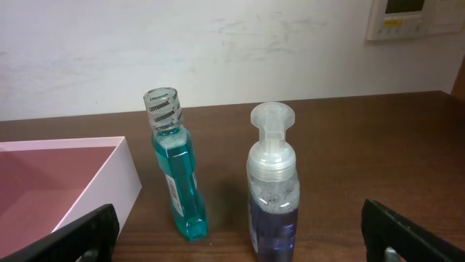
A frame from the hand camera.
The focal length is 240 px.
To grasp the mouthwash bottle @ (171, 141), the gripper must open about 3.4 cm.
The photo places the mouthwash bottle @ (171, 141) at a depth of 21.8 cm.
